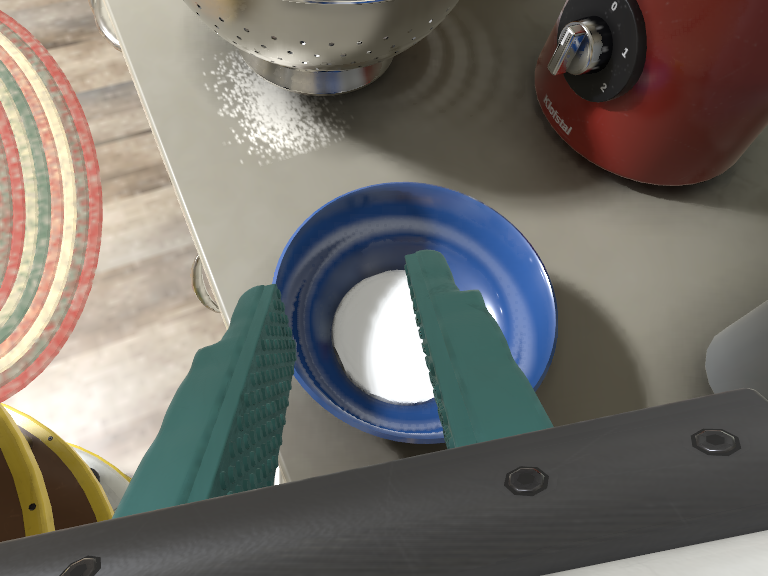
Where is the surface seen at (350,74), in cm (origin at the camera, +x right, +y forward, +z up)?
(-2.5, 45.3, 15.7)

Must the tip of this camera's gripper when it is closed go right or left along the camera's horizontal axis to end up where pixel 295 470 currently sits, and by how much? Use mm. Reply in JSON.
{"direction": "left", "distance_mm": 37}

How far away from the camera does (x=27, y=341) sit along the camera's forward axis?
1.265 m

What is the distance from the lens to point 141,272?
136.7 cm

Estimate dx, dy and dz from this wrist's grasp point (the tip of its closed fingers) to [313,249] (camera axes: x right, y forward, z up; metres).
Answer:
(-0.029, 0.160, 0.027)

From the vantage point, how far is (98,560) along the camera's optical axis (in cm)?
6.9

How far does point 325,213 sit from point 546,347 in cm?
13.8

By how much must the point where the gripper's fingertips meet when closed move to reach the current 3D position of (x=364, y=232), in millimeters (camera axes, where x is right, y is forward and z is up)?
(-1, 183, 38)

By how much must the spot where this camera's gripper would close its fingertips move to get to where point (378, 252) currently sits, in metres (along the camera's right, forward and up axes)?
(0.007, 0.192, 0.027)

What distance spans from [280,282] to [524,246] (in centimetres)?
13.5

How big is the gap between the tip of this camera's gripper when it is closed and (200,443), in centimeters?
8.4

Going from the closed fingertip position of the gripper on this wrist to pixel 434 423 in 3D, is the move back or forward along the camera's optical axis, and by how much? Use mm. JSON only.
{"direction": "forward", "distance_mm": 143}

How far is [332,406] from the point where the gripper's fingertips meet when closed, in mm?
114

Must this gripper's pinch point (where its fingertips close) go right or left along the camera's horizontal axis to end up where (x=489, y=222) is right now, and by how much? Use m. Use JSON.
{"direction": "right", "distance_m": 0.071}

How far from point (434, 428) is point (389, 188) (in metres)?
0.135

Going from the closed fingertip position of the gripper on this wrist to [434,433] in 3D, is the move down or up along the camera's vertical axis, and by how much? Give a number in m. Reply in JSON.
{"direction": "down", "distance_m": 0.067}

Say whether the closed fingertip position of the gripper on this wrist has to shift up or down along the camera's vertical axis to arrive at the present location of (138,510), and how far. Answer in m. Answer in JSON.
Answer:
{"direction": "down", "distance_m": 0.029}

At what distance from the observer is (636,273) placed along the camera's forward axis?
0.413 metres

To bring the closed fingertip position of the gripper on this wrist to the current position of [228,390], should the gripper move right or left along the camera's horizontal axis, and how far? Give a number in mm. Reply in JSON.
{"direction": "left", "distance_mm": 21}

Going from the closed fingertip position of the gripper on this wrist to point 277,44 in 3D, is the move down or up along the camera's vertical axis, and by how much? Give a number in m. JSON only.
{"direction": "up", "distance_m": 0.149}
